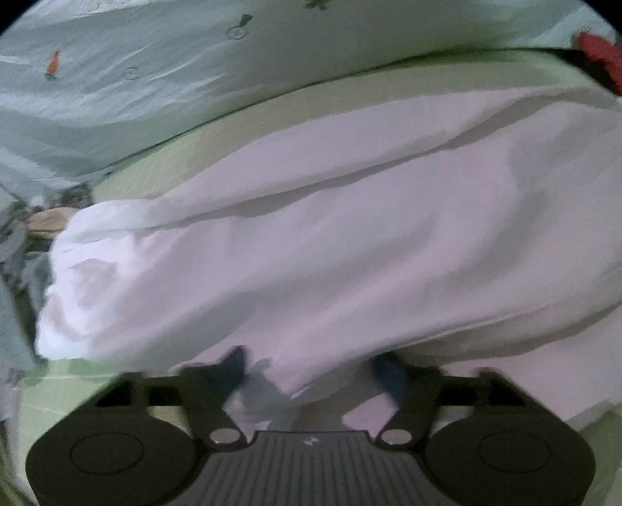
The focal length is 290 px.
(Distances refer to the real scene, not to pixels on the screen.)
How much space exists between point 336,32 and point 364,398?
0.410 metres

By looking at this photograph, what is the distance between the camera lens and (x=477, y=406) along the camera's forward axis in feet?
0.224

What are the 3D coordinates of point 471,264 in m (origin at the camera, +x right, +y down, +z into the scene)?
(0.095, -0.006, 0.151)

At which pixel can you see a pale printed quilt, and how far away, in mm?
(156, 70), 304 mm

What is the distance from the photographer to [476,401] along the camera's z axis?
72 millimetres

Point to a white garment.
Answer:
[331,241]

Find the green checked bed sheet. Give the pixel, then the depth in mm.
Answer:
(163, 164), 407 mm

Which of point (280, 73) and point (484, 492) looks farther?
point (280, 73)

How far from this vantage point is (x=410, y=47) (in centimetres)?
29.6

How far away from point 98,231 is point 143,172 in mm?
249

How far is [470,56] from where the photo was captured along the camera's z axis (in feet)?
0.966

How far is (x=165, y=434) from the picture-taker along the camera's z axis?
54 mm

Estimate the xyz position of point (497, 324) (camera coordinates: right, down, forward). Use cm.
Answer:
(10.6, 2.8, 13.6)

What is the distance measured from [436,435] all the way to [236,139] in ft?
1.286

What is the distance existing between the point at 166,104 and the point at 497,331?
50.8 cm

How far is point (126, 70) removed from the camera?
0.290 metres

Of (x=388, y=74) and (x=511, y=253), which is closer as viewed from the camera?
(x=511, y=253)

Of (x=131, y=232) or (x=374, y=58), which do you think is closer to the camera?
(x=131, y=232)

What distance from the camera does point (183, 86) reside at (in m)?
0.339

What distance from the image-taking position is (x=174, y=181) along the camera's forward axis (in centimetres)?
35.5
